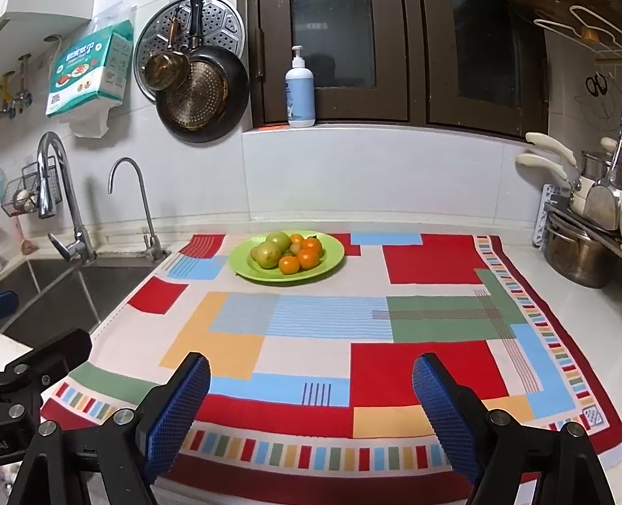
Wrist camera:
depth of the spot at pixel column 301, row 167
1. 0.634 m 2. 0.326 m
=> 1
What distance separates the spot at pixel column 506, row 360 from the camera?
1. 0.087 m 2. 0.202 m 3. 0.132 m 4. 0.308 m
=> 4
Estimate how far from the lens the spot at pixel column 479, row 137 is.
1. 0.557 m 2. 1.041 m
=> 1
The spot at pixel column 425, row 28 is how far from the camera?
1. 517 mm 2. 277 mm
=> 1
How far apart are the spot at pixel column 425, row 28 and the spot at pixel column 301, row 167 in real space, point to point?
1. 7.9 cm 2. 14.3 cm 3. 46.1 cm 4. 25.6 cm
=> 3
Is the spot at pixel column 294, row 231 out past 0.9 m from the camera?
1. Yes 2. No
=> 2
